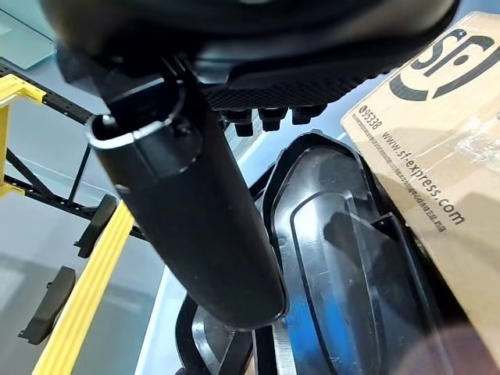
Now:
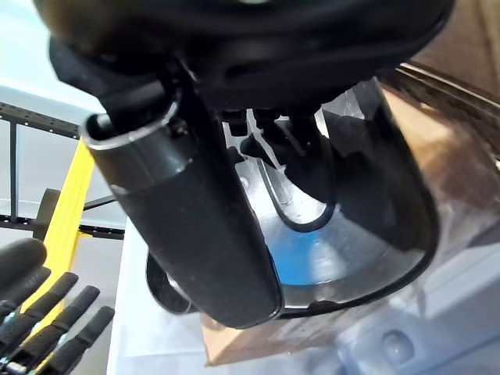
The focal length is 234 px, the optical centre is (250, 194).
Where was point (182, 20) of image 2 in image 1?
on the gripper
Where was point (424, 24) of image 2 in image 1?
on the gripper
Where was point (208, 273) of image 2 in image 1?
on the gripper
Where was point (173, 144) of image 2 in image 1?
on the gripper
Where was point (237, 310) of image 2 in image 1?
on the gripper
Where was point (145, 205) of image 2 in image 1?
on the gripper
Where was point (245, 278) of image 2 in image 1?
on the gripper
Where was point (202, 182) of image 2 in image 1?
on the gripper
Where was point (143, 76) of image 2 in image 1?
on the gripper
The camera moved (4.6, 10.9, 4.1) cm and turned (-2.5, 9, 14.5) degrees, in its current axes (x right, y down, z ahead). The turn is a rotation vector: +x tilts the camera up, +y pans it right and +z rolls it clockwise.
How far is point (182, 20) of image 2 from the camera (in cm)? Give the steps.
Same point in image 1: it moves with the camera, so can't triangulate
Depth: about 3.8 cm
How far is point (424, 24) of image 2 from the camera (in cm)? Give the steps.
Same point in image 1: it moves with the camera, so can't triangulate
Depth: about 4.4 cm
